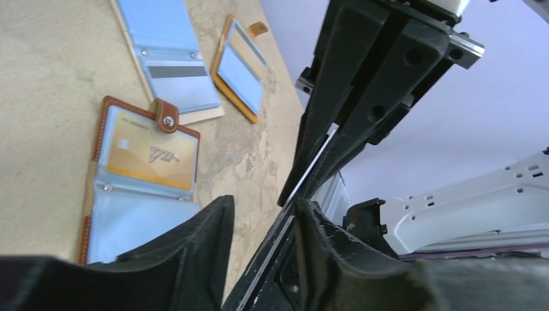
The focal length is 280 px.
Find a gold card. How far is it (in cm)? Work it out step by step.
Pixel: (151, 155)
Opposite edges: (112, 141), (195, 160)
Size in the image = sqrt((195 - 112)^2 + (160 - 141)^2) = 85 px
True size: about 8.4 cm
Distance = focal length * true size / size in the image = 280 * 8.4 / 85 = 27.7 cm
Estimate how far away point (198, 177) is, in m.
0.310
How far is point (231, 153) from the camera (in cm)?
37.0
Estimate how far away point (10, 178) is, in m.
0.174
